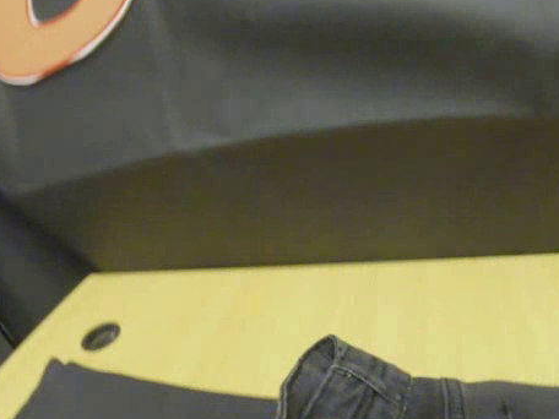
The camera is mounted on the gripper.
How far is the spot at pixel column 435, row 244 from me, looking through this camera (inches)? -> That's 14.8in.
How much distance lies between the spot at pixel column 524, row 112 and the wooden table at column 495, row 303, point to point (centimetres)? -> That's roughly 20.4cm.
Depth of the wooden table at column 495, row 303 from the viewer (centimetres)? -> It's roughly 32.7cm from the lens.
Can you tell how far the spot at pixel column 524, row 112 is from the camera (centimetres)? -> About 27.8cm.
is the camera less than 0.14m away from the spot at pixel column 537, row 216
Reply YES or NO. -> NO.
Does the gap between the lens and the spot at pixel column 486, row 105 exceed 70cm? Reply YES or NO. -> NO.
